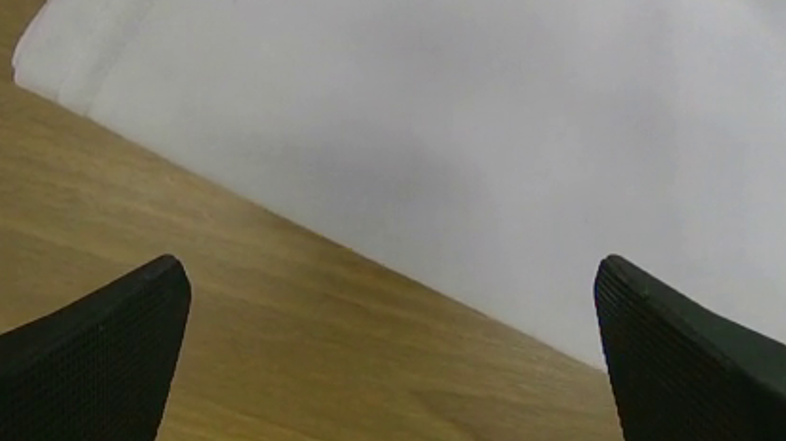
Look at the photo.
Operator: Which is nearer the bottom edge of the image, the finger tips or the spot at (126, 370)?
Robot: The spot at (126, 370).
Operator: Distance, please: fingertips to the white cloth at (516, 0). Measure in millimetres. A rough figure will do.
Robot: ~86 millimeters.
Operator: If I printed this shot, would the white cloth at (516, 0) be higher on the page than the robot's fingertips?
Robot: Yes.
